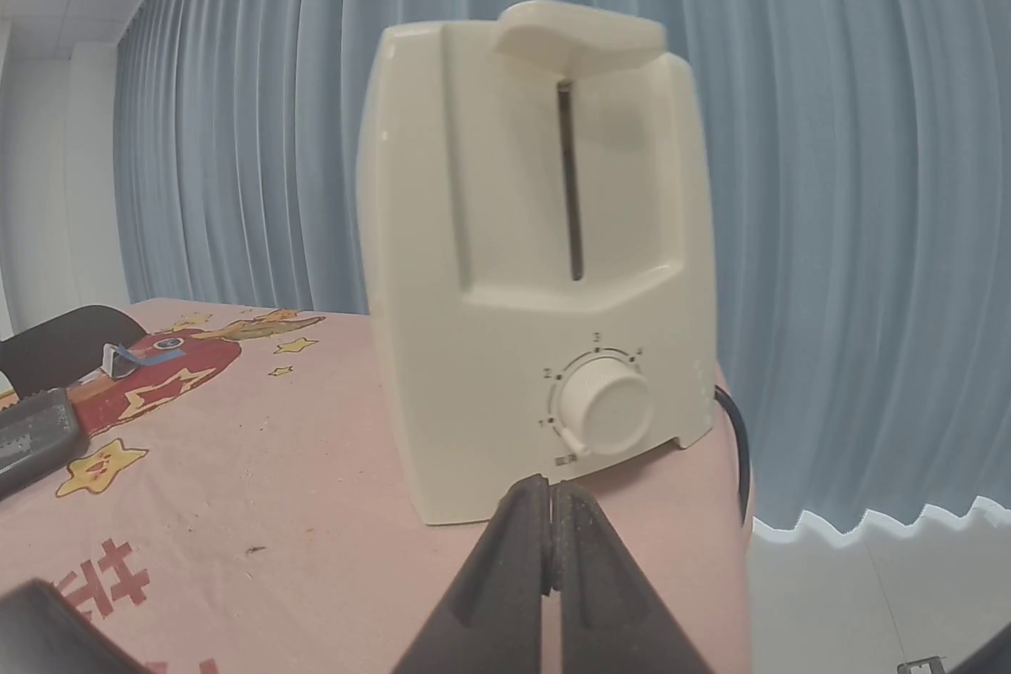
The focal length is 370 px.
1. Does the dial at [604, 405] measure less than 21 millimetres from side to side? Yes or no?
No
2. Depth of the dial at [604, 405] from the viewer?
Around 11.0 centimetres
